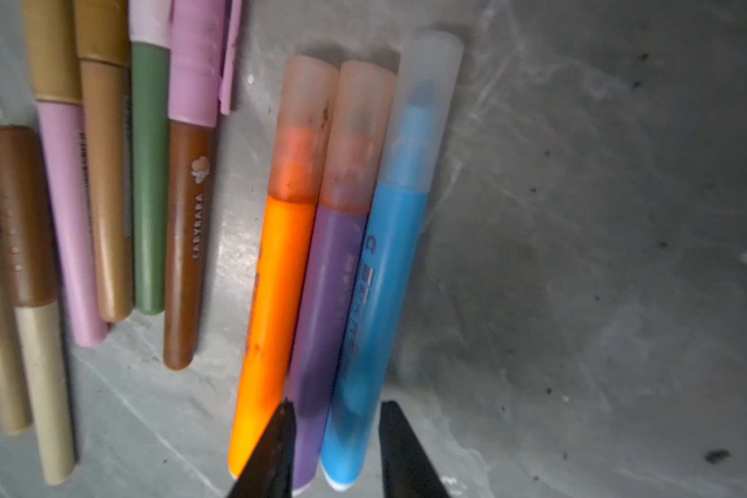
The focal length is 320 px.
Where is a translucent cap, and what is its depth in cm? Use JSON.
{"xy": [430, 59], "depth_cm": 8.3}
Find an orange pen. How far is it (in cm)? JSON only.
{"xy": [311, 77], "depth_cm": 8.5}
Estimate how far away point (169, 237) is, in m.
0.102
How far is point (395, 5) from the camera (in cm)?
8.8
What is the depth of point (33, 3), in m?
0.090
